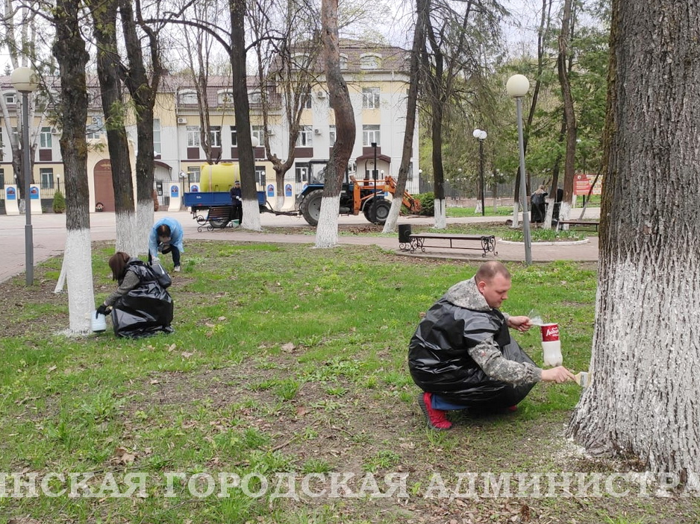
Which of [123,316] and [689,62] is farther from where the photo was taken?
[123,316]

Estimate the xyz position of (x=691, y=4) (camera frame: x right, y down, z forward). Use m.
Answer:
(1.67, -1.26, 3.06)

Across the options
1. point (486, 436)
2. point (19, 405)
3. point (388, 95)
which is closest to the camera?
point (486, 436)

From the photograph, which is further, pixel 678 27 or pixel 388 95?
pixel 388 95

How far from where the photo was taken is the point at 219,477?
345 cm

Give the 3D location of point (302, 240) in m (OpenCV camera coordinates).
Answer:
(-1.26, -0.58, 17.04)

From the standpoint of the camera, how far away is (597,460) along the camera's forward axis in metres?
3.29

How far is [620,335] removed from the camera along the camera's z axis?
3.29 meters

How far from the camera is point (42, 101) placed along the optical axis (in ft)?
29.3

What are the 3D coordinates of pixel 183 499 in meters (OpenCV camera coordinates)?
(-0.83, 1.19, 3.26)

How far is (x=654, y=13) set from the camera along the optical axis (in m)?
3.11

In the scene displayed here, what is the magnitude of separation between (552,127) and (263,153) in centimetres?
2804

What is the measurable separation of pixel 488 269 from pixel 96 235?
18528mm

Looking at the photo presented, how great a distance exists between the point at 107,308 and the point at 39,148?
1730 inches

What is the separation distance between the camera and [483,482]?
3.27 metres

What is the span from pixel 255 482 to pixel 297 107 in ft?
92.5

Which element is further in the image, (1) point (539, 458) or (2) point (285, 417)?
(2) point (285, 417)

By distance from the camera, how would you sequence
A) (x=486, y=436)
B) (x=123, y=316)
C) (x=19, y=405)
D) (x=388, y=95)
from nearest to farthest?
(x=486, y=436)
(x=19, y=405)
(x=123, y=316)
(x=388, y=95)

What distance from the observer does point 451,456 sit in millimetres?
3582

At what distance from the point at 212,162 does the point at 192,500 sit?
25155mm

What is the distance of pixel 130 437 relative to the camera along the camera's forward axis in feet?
13.2

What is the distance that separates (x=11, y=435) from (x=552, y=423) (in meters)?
3.36

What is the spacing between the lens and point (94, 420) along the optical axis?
14.0ft
